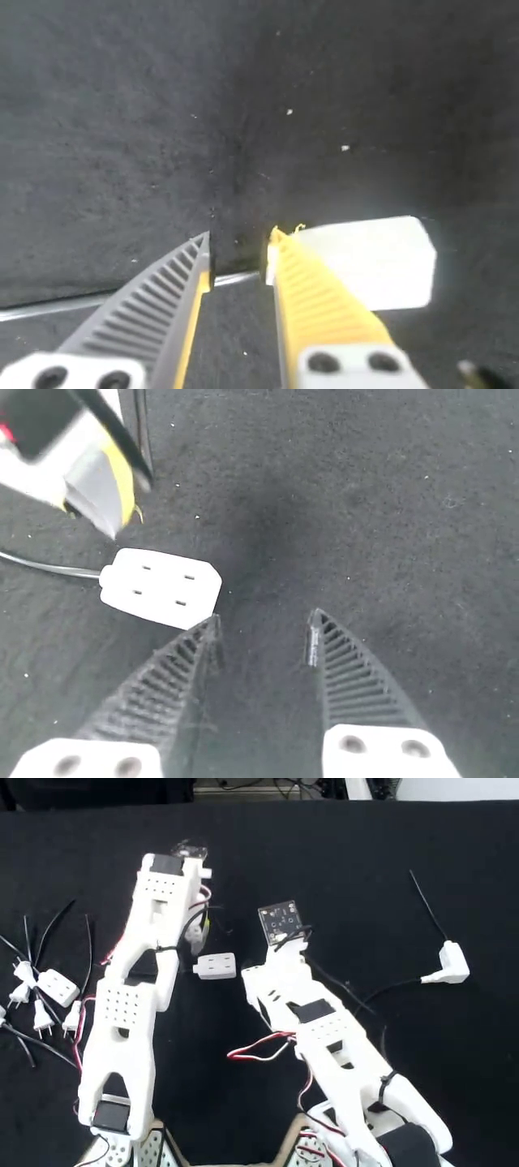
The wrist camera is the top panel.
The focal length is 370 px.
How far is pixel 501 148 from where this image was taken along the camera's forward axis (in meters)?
0.125

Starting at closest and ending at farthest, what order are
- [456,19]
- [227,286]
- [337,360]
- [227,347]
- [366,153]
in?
[337,360]
[456,19]
[366,153]
[227,286]
[227,347]

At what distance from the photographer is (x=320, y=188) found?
13.2cm

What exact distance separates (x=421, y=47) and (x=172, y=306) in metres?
0.100

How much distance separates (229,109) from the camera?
116 millimetres

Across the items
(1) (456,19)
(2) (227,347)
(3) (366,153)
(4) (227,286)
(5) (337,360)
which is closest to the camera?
(5) (337,360)

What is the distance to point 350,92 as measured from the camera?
0.373ft

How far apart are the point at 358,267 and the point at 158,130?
0.080 meters

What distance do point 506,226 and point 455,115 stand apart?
5.6 cm

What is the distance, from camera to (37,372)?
0.068 meters

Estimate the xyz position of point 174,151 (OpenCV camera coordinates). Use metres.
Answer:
(-0.025, -0.012, 0.123)

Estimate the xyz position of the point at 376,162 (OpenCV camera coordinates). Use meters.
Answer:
(0.043, -0.009, 0.127)

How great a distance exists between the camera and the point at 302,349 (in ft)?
0.247

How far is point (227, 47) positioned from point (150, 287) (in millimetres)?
70

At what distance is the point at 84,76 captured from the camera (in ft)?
0.360

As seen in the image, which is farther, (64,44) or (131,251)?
(131,251)

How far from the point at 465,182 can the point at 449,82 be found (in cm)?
3.9

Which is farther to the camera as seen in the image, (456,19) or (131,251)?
(131,251)

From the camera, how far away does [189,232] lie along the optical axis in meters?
0.141

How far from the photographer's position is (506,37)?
106 mm

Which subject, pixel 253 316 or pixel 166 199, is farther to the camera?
pixel 253 316

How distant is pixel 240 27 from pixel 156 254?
9.0 centimetres

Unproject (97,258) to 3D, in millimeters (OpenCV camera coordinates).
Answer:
(-60, 27, 146)
